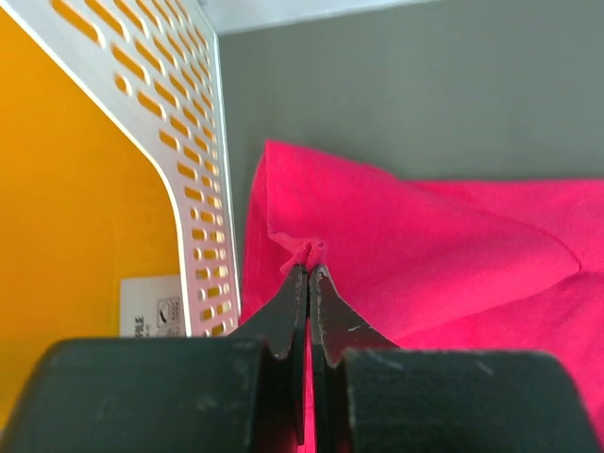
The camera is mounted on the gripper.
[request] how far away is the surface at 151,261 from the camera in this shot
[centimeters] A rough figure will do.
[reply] Estimated at 22 centimeters.
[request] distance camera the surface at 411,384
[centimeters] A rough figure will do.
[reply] Maybe 3 centimeters.
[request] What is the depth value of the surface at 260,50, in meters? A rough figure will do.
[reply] Roughly 0.29 meters.
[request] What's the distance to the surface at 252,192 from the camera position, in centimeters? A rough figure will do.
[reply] Its depth is about 28 centimeters.
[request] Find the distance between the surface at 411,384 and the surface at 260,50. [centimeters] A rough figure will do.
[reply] That's roughly 31 centimeters.
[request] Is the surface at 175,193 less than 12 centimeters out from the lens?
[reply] No.
